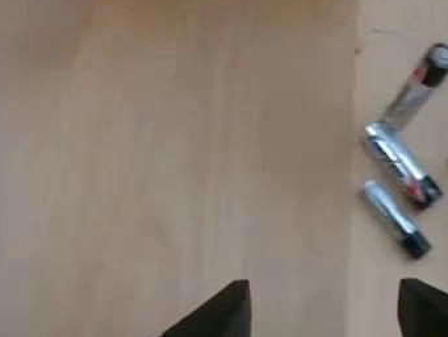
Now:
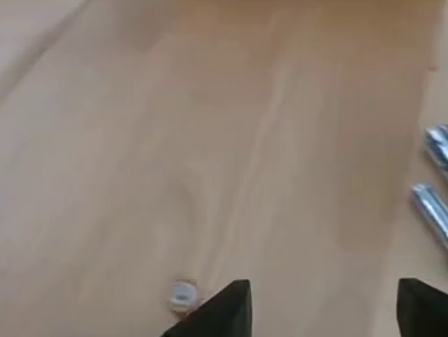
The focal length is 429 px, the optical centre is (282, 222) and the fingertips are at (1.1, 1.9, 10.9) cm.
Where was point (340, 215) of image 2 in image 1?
[302, 219]
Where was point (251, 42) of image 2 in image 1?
[176, 44]
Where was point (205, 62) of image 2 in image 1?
[136, 73]
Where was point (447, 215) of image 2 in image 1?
[393, 205]
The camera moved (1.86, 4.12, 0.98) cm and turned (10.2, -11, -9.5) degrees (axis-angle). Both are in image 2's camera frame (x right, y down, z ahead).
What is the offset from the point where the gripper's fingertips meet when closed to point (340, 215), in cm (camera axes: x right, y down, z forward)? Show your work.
Match in image 1: (302, 219)
Lens distortion: small
Without the rotation = (302, 219) rotated by (-10.2, 11, 9.5) degrees = (381, 308)
Shift in y = 308 - 215 = 93 px
Pixels from centre = 308 - 222 = 86 px
Depth = (focal length * move down - pixels from centre * move ahead) / shift = (429 * 4.12 - 86 * 0.98) / 93 = (1767.48 - 84.28) / 93 = 1683.2 / 93 = 18.1 cm
Right of the camera = (x - centre x) * depth / focal length = (340 - 282) * 18.1 / 429 = 2.4 cm
Down from the camera = (y - centre y) * depth / focal length = (215 - 222) * 18.1 / 429 = -0.3 cm
From the fingertips = (right, down, depth) - fingertips = (2.4, -0.3, 18.1) - (1.1, 1.9, 10.9) = (1.3, -2.2, 7.2) cm
If I closed now, would that point be between the fingertips? no
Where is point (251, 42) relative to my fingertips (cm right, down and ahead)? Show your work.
Match in image 1: (176, 44)
Lens distortion: small
Without the rotation = (176, 44) rotated by (-10.2, 11, 9.5) degrees = (286, 124)
Shift in y = 124 - 42 = 82 px
Pixels from centre = 124 - 222 = -98 px
Depth = (focal length * move down - pixels from centre * move ahead) / shift = (429 * 4.12 - (-98) * 0.98) / 82 = (1767.48 - (-96.04)) / 82 = 1863.52 / 82 = 22.7 cm
Right of the camera = (x - centre x) * depth / focal length = (251 - 282) * 22.7 / 429 = -1.6 cm
Down from the camera = (y - centre y) * depth / focal length = (42 - 222) * 22.7 / 429 = -9.5 cm
From the fingertips = (right, down, depth) - fingertips = (-1.6, -9.5, 22.7) - (1.1, 1.9, 10.9) = (-2.7, -11.4, 11.8) cm
If I closed now, would that point be between the fingertips? no
